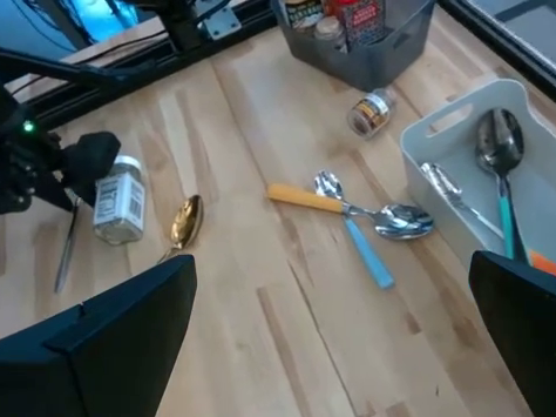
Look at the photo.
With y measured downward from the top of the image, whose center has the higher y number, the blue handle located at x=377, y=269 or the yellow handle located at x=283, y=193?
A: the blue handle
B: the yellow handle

A

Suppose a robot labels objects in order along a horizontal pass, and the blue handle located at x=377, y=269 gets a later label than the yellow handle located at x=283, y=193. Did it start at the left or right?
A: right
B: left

B

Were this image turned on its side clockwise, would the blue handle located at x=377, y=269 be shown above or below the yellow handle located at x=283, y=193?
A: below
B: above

A

